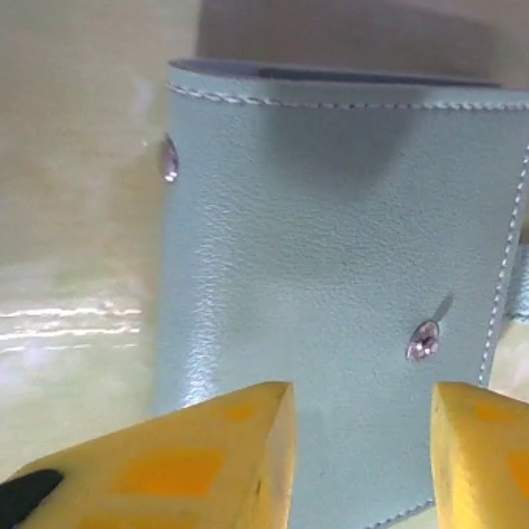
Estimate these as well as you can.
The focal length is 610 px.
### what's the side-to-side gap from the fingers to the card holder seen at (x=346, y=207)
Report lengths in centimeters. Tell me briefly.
About 0.3cm left, I think.

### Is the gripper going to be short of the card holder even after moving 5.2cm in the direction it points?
no

